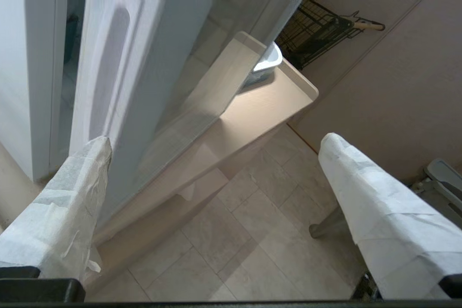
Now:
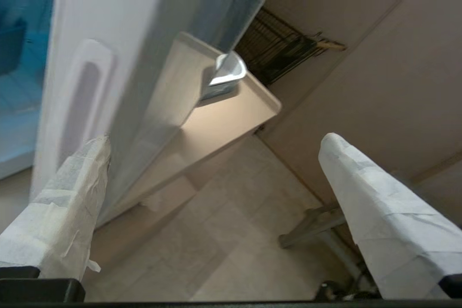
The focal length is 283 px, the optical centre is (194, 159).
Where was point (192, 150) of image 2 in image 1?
[229, 141]
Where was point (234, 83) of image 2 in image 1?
[270, 70]
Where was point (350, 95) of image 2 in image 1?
[389, 78]
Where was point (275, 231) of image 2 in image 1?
[305, 220]
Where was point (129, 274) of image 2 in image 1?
[162, 260]
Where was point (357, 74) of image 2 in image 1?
[397, 55]
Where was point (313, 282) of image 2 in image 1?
[346, 274]
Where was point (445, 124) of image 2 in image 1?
out of view
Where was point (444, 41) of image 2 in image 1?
out of view
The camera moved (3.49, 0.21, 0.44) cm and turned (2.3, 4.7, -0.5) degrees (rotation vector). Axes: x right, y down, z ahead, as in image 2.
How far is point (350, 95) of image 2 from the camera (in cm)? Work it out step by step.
Match in image 1: (389, 78)
Lens distortion: small
With the camera's turn undone = (389, 78) rotated by (-2.3, -4.7, 0.5) degrees = (355, 95)
Shift in x = 355 − 350 = 5 px, too small to triangulate
Depth by eye ≈ 169.9 cm
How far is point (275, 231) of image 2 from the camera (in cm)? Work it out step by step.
Match in image 1: (305, 220)
Lens distortion: small
With the camera's turn undone = (305, 220) rotated by (-2.3, -4.7, 0.5) degrees = (279, 231)
Shift in x = 279 − 275 = 4 px, too small to triangulate
Depth by eye ≈ 180.0 cm
